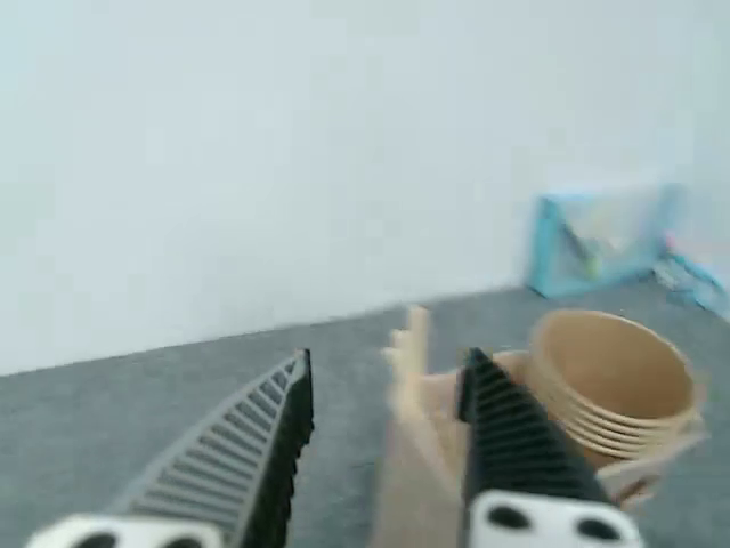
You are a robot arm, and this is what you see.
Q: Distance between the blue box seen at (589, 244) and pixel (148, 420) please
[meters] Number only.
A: 0.452
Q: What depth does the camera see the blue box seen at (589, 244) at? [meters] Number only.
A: 0.549
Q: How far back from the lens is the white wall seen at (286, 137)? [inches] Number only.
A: 15.9
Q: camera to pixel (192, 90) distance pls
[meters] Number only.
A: 0.357
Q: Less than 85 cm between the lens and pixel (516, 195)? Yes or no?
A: yes
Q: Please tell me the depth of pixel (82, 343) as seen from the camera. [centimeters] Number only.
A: 44.4
